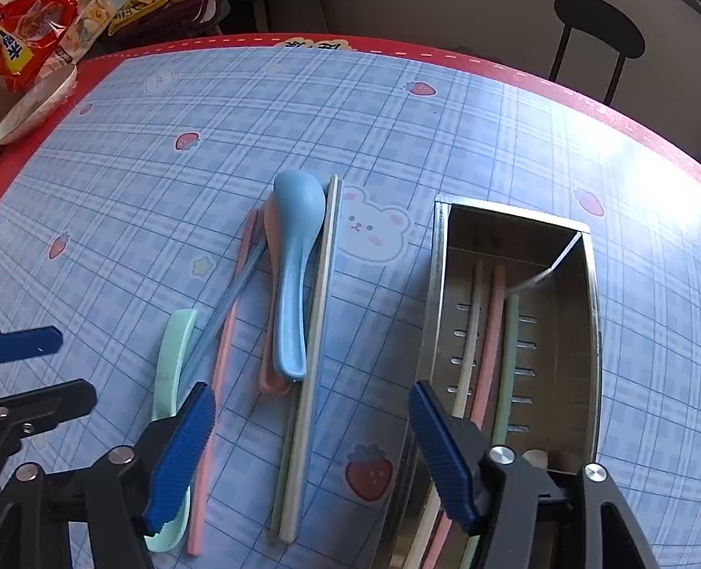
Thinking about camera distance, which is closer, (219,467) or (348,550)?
(348,550)

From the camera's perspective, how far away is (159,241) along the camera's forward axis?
234mm

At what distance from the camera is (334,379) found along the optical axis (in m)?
0.185

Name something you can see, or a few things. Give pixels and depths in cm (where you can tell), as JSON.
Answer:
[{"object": "blue chopstick", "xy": [225, 309], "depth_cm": 20.0}, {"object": "blue spoon", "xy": [294, 268], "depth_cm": 19.8}, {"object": "pink chopstick", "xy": [219, 372], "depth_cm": 18.4}, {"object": "metal utensil box", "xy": [591, 315], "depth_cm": 15.0}, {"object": "pink spoon", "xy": [270, 378], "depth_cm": 17.1}, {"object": "black stool", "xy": [597, 29]}]

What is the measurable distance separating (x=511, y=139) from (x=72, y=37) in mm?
819

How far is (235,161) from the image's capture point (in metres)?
0.263

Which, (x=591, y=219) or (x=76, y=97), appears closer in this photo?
(x=591, y=219)

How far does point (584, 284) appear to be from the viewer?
16.1 centimetres

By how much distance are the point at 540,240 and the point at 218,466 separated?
226 mm

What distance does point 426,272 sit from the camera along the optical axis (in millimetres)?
210

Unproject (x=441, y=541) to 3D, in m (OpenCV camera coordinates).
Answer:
(0.051, 0.129, 0.139)

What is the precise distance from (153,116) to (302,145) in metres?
0.199

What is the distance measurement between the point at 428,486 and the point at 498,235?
143mm

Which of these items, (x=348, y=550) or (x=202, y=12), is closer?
(x=348, y=550)

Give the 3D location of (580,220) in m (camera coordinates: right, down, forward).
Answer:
(0.177, -0.049, 0.222)

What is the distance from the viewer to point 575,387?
14.9cm

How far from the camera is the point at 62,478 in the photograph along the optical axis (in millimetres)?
55

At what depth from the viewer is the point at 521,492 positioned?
2.41 inches
